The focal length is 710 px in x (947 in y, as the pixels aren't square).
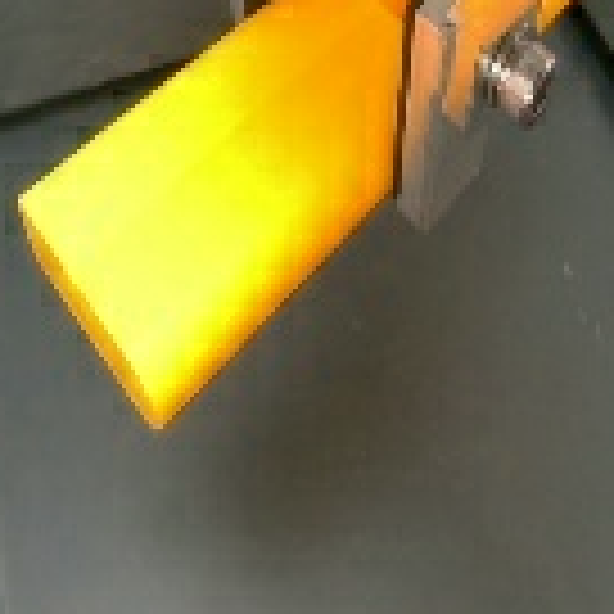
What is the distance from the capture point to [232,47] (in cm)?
13.3

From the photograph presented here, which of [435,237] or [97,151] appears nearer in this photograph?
[97,151]

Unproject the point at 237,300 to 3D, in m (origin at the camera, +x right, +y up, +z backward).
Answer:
(-0.011, 0.001, -0.114)

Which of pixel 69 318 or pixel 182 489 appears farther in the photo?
pixel 69 318

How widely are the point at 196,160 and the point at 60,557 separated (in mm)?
123

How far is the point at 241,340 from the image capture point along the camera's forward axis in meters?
0.118

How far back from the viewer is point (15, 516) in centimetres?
21.1

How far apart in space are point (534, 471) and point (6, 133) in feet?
0.692

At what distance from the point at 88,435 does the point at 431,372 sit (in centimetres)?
11.0

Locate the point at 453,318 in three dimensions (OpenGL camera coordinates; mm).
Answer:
(50, -3, -239)

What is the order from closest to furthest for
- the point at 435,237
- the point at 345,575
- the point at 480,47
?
the point at 480,47 < the point at 345,575 < the point at 435,237

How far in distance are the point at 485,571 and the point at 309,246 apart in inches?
4.70

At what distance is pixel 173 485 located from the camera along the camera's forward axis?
0.216 meters

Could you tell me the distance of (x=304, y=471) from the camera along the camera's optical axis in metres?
0.218

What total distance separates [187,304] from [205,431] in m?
0.116

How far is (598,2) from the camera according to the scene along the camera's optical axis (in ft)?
0.929

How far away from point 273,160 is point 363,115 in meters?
0.019

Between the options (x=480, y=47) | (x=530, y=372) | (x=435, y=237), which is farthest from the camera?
(x=435, y=237)

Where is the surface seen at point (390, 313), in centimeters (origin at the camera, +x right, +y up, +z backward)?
(2.8, -0.1, -24.0)

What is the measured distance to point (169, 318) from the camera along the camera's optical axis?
0.110 meters

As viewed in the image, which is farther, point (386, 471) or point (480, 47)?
point (386, 471)

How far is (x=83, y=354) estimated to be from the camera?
0.762 ft

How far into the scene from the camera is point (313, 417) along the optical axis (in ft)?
0.738
